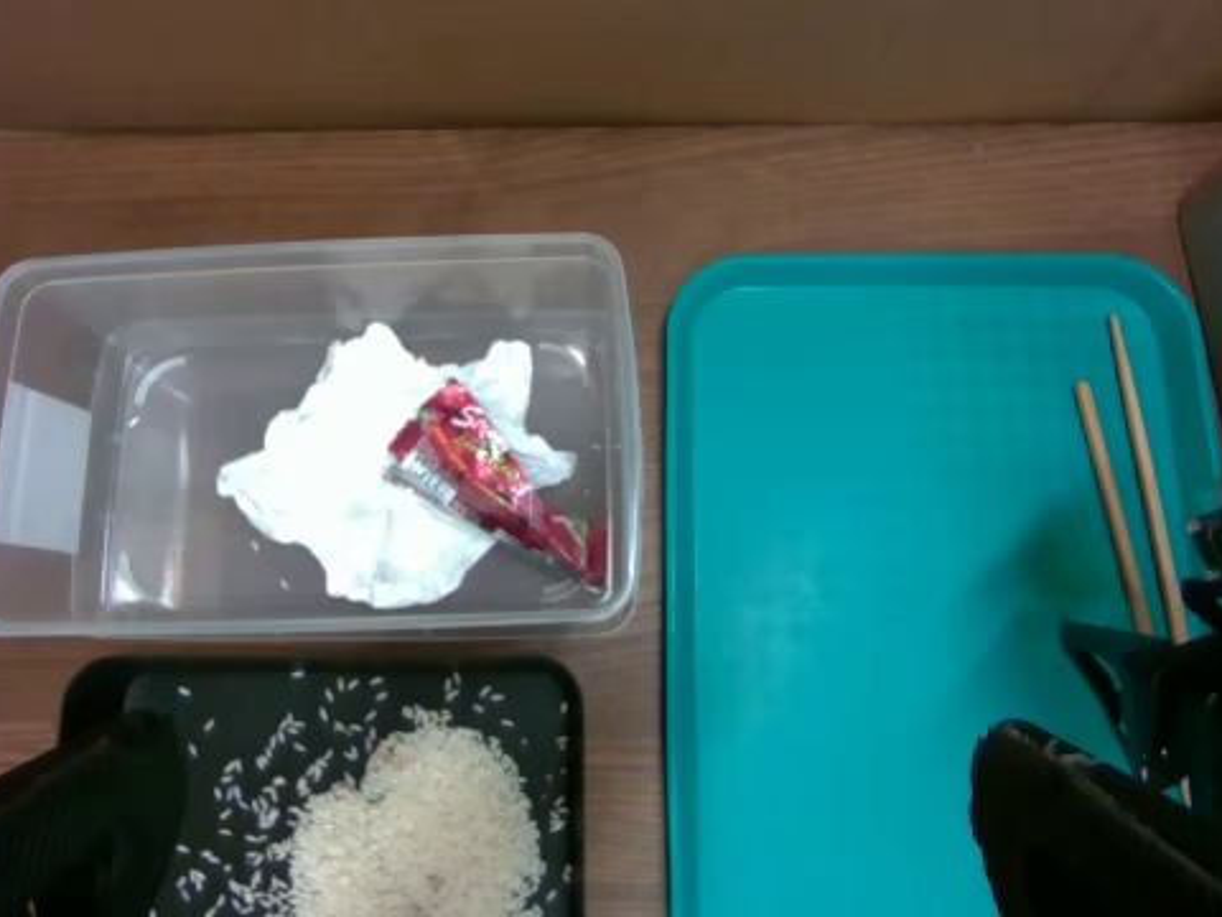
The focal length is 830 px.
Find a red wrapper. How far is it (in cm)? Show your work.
Position in the image: (459, 467)
Edges: (415, 418), (566, 569)
Size in the image = √((566 - 415)² + (569 - 418)²) = 214 px
Physical size ≈ 11.4 cm
Depth = focal length · physical size / size in the image = 830 · 11.4 / 214 = 44.2 cm
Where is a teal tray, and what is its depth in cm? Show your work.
Position in the image: (889, 548)
Edges: (668, 585), (1118, 585)
Size in the image = 1118 - 668 = 450 px
Physical size ≈ 24.9 cm
Depth = focal length · physical size / size in the image = 830 · 24.9 / 450 = 45.9 cm
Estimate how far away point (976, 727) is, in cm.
43.9
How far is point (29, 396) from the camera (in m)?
0.422
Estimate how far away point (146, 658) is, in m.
0.461
